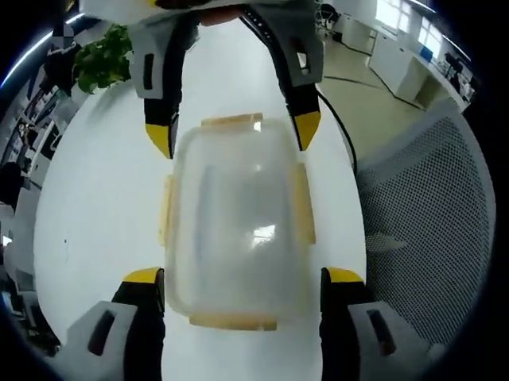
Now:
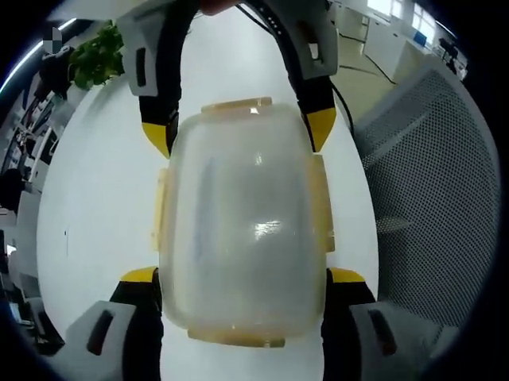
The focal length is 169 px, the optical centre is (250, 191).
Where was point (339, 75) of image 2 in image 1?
[343, 88]
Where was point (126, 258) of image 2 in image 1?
hidden
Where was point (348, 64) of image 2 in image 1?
[350, 77]
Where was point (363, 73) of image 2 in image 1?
[368, 87]
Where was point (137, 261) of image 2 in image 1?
hidden
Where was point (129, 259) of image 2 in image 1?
hidden
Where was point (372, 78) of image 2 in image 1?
[376, 93]
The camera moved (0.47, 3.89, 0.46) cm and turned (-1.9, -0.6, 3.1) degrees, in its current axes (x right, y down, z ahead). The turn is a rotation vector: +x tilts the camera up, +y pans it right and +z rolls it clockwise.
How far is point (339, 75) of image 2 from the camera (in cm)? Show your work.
In image 1: (343, 88)
Lens distortion: too large to triangulate
Depth ≈ 125.0 cm
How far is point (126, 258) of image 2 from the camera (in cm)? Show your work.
In image 1: hidden, so can't triangulate
Depth ≈ 17.6 cm
